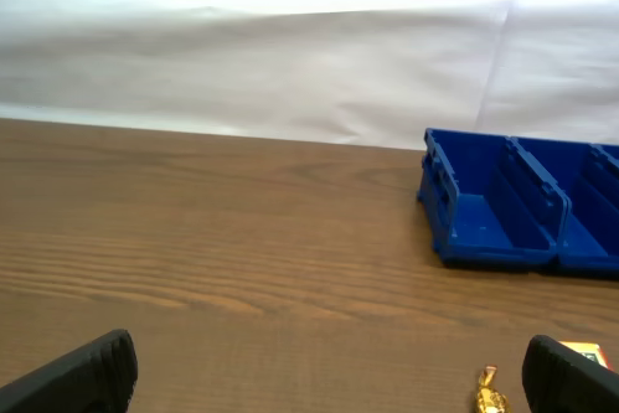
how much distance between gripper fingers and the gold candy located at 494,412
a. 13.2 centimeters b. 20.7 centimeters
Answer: b
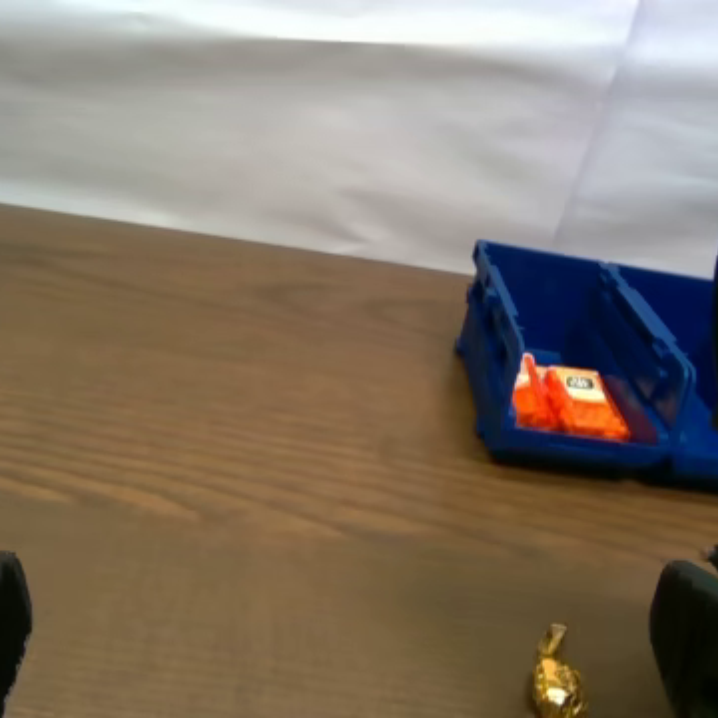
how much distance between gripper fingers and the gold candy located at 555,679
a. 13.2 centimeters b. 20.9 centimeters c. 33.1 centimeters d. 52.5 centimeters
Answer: b
